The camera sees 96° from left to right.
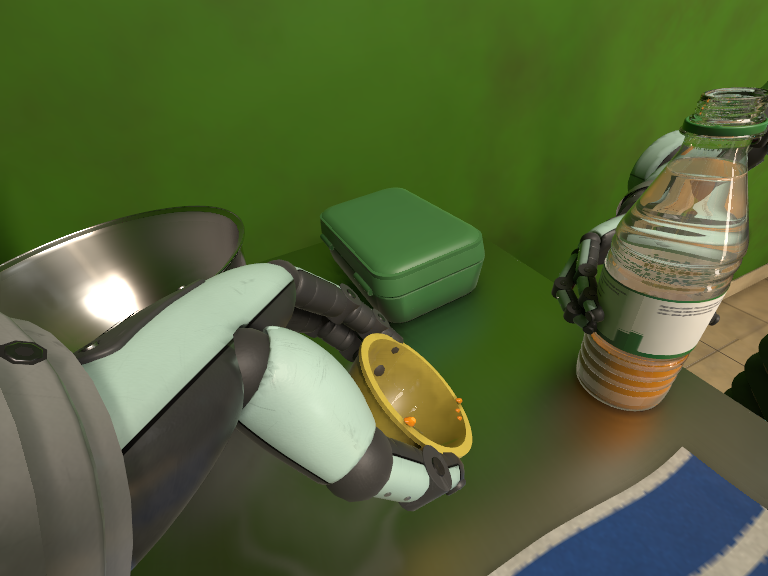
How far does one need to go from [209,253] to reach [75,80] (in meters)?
0.256

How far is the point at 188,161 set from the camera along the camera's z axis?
0.498 metres

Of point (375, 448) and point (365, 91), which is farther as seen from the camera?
point (365, 91)

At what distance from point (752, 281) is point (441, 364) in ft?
6.725

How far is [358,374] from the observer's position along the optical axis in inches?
5.22

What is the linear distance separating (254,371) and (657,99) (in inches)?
42.03

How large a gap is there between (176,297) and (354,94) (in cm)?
55.2

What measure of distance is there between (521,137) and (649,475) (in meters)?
0.643

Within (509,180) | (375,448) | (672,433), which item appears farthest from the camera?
(509,180)

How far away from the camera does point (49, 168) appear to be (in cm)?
44.3

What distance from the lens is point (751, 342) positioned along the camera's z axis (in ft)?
4.460

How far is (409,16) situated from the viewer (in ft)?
1.686

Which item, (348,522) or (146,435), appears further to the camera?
(348,522)

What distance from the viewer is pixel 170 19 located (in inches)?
16.43

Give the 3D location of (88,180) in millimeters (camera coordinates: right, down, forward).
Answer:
(-395, -144, 465)

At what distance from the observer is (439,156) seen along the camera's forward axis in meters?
0.650

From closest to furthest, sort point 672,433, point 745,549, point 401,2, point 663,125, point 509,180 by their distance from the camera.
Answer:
point 745,549 < point 672,433 < point 401,2 < point 509,180 < point 663,125

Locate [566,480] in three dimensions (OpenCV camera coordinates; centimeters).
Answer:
(12.3, 13.0, 23.5)

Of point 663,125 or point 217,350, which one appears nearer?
point 217,350

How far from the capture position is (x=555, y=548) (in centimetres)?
20.5

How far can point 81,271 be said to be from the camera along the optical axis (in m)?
0.393

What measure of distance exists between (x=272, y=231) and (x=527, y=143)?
53.8 centimetres

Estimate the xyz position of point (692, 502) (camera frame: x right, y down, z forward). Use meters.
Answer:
(0.191, 0.133, 0.215)
